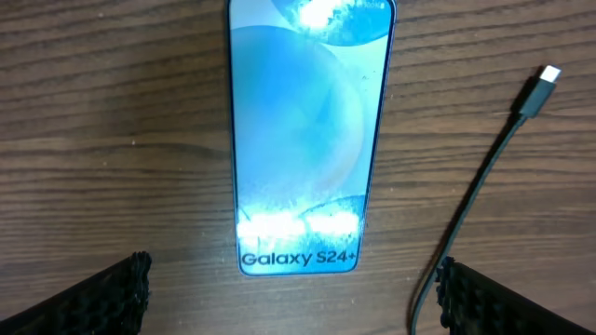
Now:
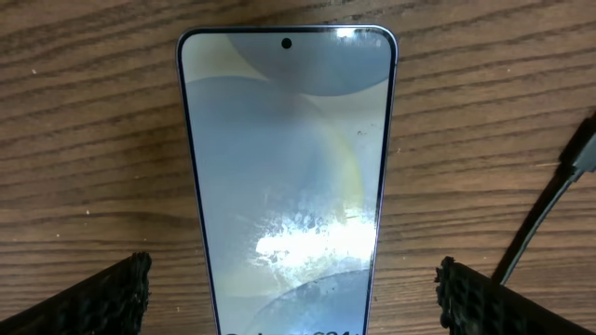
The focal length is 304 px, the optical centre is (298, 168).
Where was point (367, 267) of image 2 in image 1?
[364, 193]
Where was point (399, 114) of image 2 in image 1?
[393, 66]
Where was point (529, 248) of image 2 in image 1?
[486, 183]
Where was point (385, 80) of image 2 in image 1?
[385, 35]
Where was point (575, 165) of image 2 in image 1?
[521, 112]
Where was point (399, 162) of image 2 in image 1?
[391, 106]
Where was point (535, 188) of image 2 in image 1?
[492, 132]
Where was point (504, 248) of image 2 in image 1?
[468, 183]
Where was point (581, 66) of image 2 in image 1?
[527, 35]
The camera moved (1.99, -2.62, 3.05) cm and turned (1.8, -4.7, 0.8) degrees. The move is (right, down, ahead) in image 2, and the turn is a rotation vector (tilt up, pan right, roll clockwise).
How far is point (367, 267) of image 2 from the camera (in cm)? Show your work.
In image 1: (364, 193)
Lens distortion: small
Without the rotation = (364, 193) rotated by (-1.8, 4.7, -0.8) degrees = (391, 202)
Shift in y = 202 - 267 = -65 px
Pixels from centre = 202 - 168 = 34 px
Depth = (focal length * move down - pixels from centre * move ahead) / shift = (304 * (-2.62) - 34 * 3.05) / (-65) = (-796.48 - 103.7) / (-65) = -900.18 / (-65) = 13.8 cm
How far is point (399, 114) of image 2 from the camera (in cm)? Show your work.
In image 1: (393, 66)
Lens distortion: small
Without the rotation = (393, 66) rotated by (-1.8, 4.7, -0.8) degrees = (419, 72)
Shift in y = 72 - 114 = -42 px
Pixels from centre = 72 - 168 = -96 px
Depth = (focal length * move down - pixels from centre * move ahead) / shift = (304 * (-2.62) - (-96) * 3.05) / (-42) = (-796.48 - (-292.8)) / (-42) = -503.68 / (-42) = 12.0 cm
